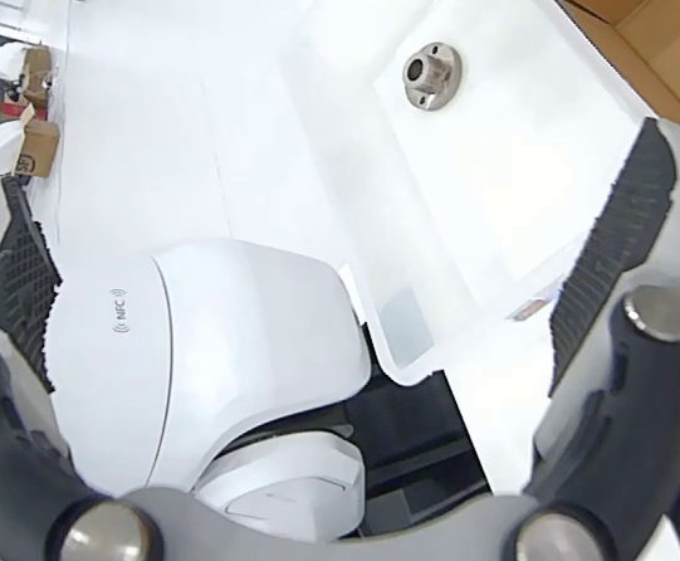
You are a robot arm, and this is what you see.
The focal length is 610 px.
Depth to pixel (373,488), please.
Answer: around 23.2 inches
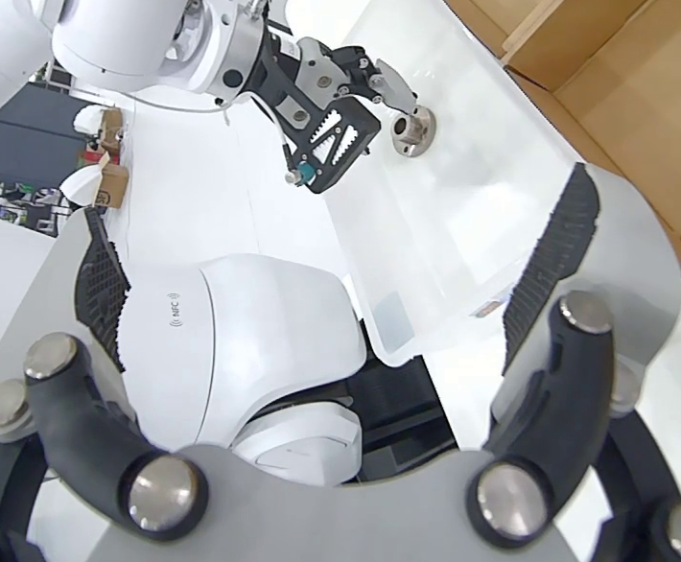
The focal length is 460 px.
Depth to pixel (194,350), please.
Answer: around 18.7 inches
